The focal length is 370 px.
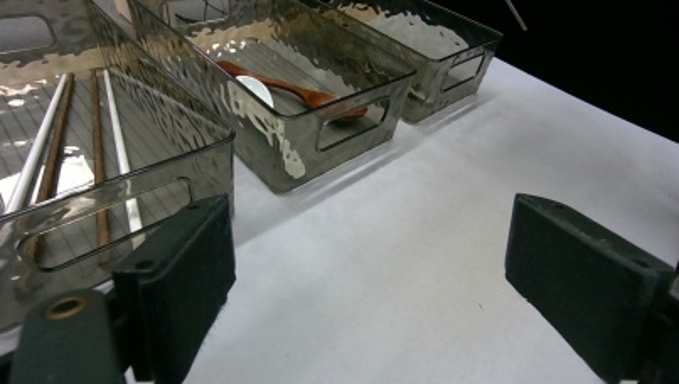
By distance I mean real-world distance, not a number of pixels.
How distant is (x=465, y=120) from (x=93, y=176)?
37.6 centimetres

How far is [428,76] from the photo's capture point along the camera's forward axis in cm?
36.3

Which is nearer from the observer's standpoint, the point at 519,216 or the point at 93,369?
the point at 93,369

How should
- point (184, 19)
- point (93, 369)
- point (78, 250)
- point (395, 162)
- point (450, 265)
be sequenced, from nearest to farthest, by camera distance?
point (93, 369) < point (78, 250) < point (450, 265) < point (395, 162) < point (184, 19)

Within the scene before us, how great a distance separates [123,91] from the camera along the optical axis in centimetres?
35.6

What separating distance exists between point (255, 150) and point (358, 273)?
125mm

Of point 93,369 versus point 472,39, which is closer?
point 93,369

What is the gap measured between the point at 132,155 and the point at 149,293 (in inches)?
10.89

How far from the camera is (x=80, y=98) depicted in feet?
1.116

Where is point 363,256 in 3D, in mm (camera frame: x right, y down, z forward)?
(17, 48, 270)

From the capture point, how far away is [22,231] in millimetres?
167

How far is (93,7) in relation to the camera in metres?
0.327

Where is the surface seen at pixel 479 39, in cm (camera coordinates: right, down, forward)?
(17.5, -19.1, 45.2)

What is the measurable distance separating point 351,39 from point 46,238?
306 mm

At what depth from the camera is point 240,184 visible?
0.300m

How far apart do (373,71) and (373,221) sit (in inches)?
6.32

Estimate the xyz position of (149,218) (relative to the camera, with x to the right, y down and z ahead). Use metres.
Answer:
(-0.134, 0.018, 0.258)

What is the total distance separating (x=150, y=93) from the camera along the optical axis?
0.306 metres

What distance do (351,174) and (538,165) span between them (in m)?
0.212

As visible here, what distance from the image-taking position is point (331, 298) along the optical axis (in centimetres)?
24.2

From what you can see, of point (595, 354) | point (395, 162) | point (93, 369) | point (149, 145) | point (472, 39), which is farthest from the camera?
point (472, 39)

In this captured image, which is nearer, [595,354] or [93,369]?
[93,369]

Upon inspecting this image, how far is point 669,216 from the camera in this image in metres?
0.366
